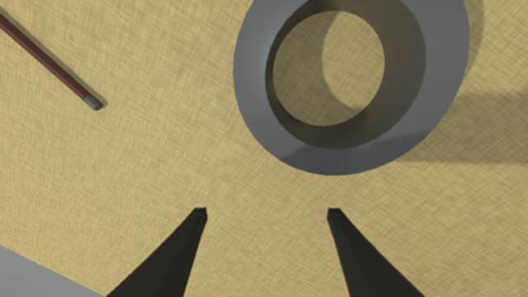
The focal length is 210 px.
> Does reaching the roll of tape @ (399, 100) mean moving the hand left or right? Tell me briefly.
Aligning the TCP with the roll of tape @ (399, 100) requires a shift to the right.
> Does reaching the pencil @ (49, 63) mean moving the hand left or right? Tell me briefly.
Aligning the TCP with the pencil @ (49, 63) requires a shift to the left.
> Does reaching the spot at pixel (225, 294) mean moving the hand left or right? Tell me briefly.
Aligning the TCP with the spot at pixel (225, 294) requires a shift to the left.
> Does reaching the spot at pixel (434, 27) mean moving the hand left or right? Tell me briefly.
Aligning the TCP with the spot at pixel (434, 27) requires a shift to the right.
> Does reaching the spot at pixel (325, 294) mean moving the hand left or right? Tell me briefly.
Aligning the TCP with the spot at pixel (325, 294) requires a shift to the right.
